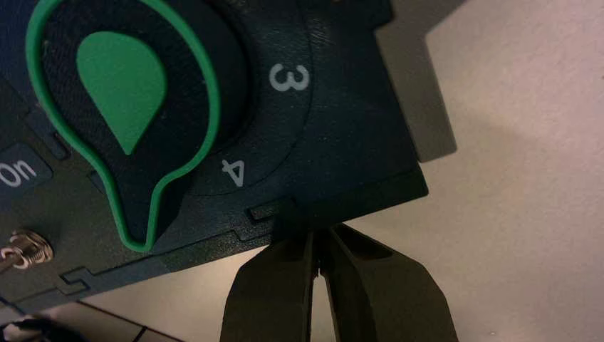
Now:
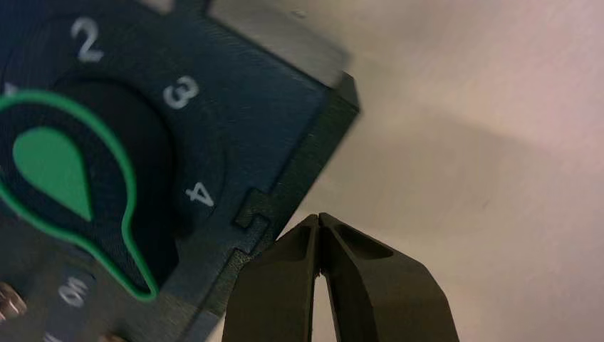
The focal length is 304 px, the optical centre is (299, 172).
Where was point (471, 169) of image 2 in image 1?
[559, 16]
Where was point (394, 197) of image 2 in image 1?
[447, 64]
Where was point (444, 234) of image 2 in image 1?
[507, 116]
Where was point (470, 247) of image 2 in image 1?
[538, 135]
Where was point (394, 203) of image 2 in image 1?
[446, 72]
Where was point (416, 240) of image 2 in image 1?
[469, 126]
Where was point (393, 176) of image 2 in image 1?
[450, 32]
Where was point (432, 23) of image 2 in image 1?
out of view
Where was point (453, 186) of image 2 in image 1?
[528, 45]
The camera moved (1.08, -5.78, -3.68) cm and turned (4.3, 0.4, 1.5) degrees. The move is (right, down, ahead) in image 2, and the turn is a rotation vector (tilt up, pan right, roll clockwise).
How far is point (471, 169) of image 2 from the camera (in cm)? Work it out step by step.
Match in image 1: (559, 16)
Lens distortion: small
With the camera's turn undone = (559, 16) rotated by (-4.3, -0.4, -1.5) degrees = (543, 38)
Parallax in y = 38 - 169 = -131 px
Pixels from centre = 38 - 172 = -134 px
Depth = (focal length * move down - pixels from centre * move ahead) / parallax = (304 * (-5.78) - (-134) * (-3.68)) / (-131) = (-1757.12 - 493.12) / (-131) = -2250.24 / (-131) = 17.2 cm
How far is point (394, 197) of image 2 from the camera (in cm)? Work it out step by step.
Match in image 1: (447, 64)
Lens distortion: small
With the camera's turn undone = (447, 64) rotated by (-4.3, -0.4, -1.5) degrees = (438, 86)
Parallax in y = 86 - 197 = -111 px
Pixels from centre = 86 - 172 = -86 px
Depth = (focal length * move down - pixels from centre * move ahead) / parallax = (304 * (-5.78) - (-86) * (-3.68)) / (-111) = (-1757.12 - 316.48) / (-111) = -2073.6 / (-111) = 18.7 cm
